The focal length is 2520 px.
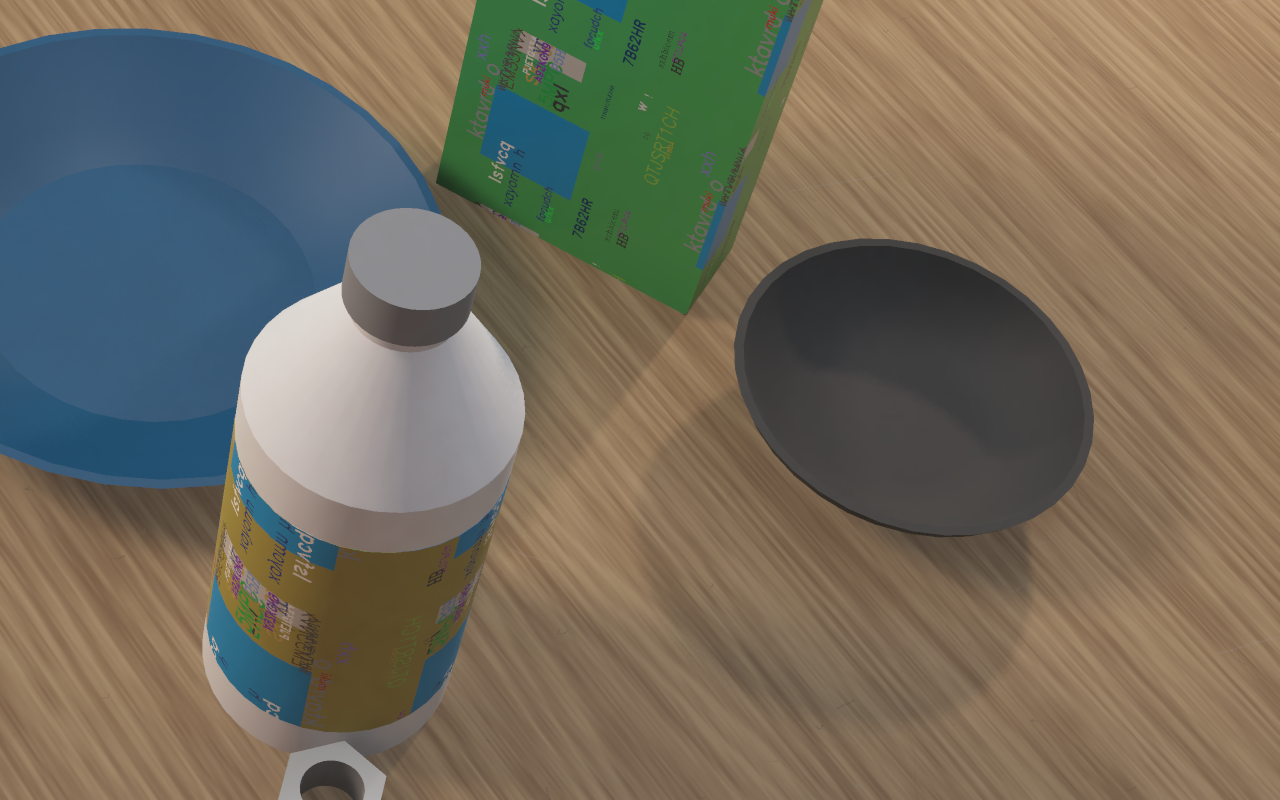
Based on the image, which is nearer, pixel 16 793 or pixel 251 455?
pixel 251 455

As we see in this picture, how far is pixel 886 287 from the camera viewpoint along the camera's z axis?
2.630 feet

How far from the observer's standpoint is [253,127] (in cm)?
78.6

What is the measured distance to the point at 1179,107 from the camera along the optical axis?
0.906 m

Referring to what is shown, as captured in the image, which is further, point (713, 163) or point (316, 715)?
point (713, 163)

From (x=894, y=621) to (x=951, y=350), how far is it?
0.105 metres

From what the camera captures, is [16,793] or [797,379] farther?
[797,379]

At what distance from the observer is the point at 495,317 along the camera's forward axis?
777 mm

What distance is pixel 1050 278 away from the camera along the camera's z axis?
0.839 metres

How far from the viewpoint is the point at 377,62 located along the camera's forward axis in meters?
0.833

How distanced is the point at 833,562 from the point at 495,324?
12.8 cm

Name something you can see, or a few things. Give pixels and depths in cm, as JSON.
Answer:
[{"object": "bowl", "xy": [913, 388], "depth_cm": 79.1}]

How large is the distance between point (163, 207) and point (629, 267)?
0.145 m

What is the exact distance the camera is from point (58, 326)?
73.4 centimetres

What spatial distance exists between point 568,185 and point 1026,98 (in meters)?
0.200

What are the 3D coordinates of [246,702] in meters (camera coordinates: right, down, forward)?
(-0.103, 0.080, 0.661)

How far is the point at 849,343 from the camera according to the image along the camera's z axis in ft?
2.612

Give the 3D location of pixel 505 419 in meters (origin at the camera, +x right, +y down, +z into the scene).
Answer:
(-0.032, 0.005, 0.597)
